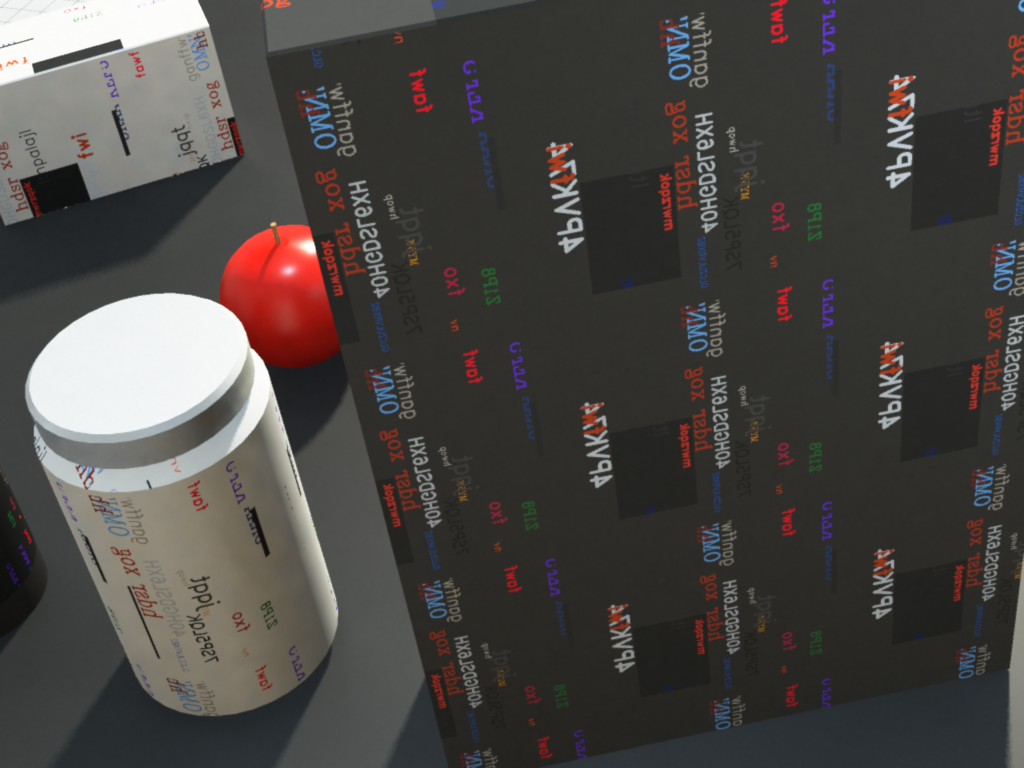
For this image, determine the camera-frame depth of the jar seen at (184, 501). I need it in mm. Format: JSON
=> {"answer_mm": 506}
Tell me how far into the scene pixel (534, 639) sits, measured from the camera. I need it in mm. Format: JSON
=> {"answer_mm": 504}
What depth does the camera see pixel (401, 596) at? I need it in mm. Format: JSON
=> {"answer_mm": 613}
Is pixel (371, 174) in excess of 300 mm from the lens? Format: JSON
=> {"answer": true}
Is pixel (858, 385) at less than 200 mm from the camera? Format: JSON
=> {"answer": false}
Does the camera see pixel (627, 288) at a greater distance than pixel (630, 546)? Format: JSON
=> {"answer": false}
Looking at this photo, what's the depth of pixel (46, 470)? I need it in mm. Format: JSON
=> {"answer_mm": 515}
